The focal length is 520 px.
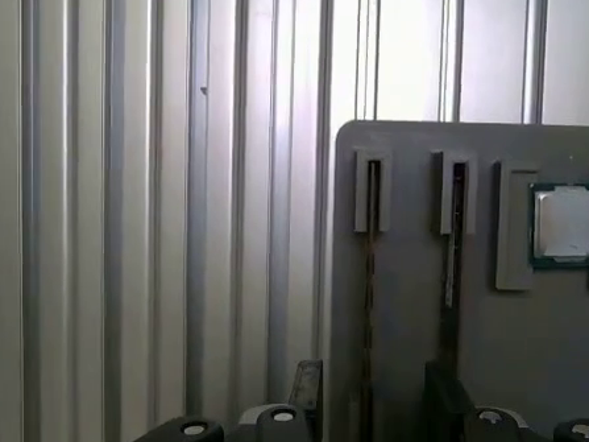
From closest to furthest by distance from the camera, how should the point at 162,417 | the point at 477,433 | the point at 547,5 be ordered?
the point at 477,433
the point at 547,5
the point at 162,417

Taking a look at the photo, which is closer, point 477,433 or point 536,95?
point 477,433

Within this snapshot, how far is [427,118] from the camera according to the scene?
23.9 centimetres

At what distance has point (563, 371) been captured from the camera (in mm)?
235

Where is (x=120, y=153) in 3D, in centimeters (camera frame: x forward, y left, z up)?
(25.3, 8.2, 3.2)

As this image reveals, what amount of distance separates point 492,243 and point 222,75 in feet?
0.484

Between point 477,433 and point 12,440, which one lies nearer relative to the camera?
point 477,433

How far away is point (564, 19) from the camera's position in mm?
231

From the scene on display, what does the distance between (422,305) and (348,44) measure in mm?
126

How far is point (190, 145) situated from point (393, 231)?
0.339 ft

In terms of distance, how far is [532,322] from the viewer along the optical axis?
23.4 cm

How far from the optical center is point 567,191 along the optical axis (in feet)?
0.715

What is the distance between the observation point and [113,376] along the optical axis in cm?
26.1

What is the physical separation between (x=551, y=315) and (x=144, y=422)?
20.2 centimetres

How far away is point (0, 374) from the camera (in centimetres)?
26.6

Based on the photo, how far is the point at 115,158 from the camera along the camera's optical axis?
10.00 inches

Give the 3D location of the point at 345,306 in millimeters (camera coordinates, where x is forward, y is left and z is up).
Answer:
(243, -24, -40)

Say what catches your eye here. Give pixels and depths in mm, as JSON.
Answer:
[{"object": "ram", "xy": [370, 292], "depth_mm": 238}, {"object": "processor", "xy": [571, 226], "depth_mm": 219}]
